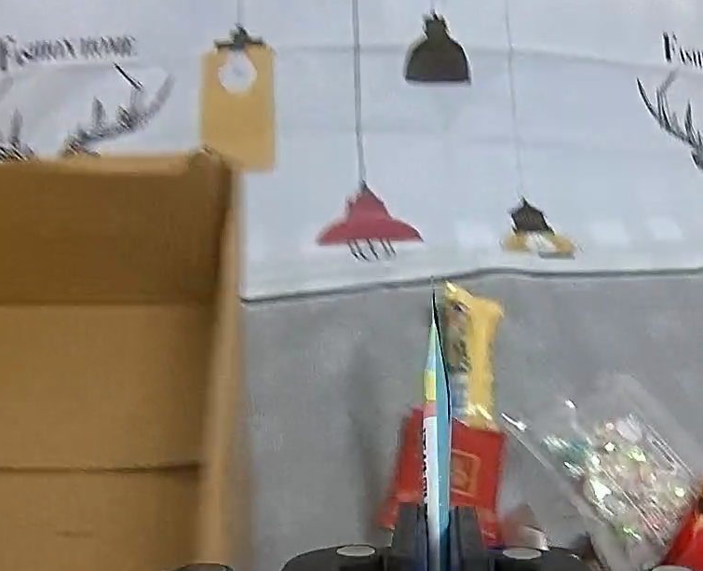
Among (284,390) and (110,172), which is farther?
(284,390)

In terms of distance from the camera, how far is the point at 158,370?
15.18 inches

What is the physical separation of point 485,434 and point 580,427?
64 millimetres

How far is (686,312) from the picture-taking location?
48.6cm

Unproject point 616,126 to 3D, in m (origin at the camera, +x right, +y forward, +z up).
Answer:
(0.238, 0.594, 0.150)

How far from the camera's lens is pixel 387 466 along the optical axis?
372 mm

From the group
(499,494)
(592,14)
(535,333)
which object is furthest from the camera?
(592,14)

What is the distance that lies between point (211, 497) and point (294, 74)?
423mm

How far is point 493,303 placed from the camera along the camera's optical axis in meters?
0.453

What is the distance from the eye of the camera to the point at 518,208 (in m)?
0.569

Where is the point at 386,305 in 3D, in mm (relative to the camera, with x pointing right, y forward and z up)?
(24, 478, -13)

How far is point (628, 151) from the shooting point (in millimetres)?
594

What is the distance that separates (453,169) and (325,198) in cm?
11.0

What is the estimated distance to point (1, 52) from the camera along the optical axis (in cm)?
51.7

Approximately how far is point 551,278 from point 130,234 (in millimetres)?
301

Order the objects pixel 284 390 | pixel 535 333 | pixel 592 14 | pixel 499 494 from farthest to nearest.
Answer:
pixel 592 14, pixel 535 333, pixel 284 390, pixel 499 494

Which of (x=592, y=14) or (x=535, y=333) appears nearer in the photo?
(x=535, y=333)

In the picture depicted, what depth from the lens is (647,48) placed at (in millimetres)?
599

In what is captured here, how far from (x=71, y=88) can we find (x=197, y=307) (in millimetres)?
245

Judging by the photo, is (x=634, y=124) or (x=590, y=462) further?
(x=634, y=124)

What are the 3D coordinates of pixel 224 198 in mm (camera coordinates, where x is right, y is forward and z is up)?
(-71, 385, 49)

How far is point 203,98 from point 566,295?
0.325m

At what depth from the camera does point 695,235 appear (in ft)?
1.866
